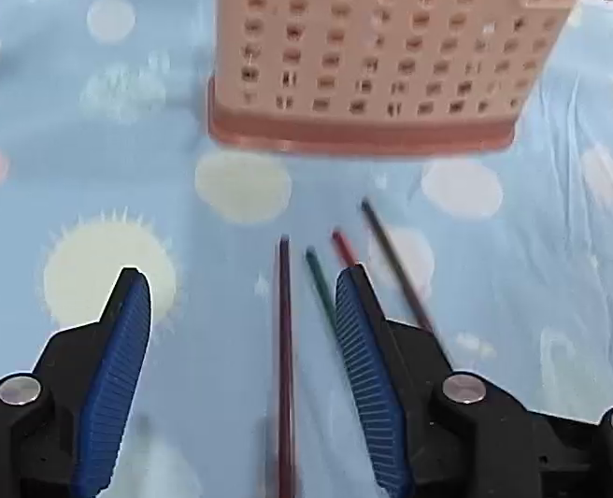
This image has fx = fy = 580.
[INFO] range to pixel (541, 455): 0.078 meters
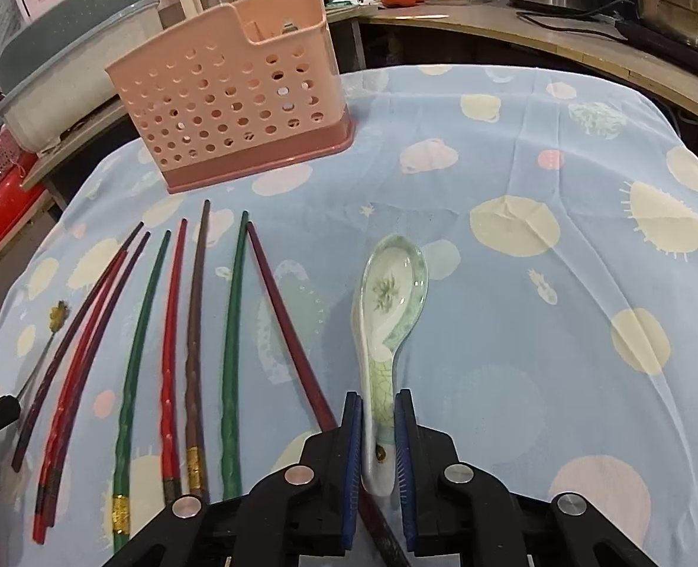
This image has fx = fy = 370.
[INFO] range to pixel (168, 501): 0.130 meters
